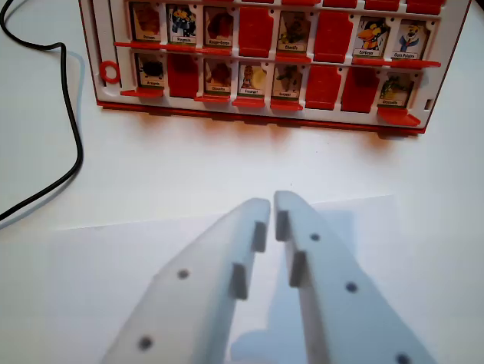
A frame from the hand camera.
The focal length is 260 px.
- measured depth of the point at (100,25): 216 millimeters
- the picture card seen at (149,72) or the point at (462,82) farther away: the point at (462,82)
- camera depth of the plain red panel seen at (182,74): 236 millimeters
